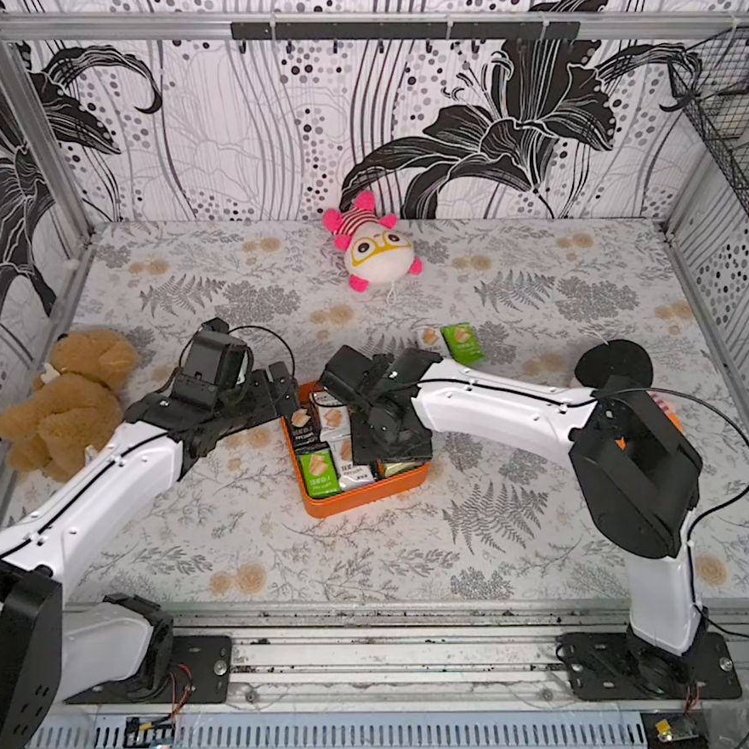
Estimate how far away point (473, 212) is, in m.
1.26
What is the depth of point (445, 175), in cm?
119.9
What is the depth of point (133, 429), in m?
0.58
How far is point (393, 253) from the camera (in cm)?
110.8
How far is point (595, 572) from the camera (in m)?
0.82
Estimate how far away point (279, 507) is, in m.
0.89
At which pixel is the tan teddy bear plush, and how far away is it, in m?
(88, 365), 0.930 m
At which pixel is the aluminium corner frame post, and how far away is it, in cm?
(15, 84), 99.5 cm
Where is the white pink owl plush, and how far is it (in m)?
(374, 251), 1.098 m
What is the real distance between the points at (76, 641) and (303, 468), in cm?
39.4
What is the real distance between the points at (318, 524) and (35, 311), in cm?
63.7
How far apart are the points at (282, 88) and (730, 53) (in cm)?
71.8
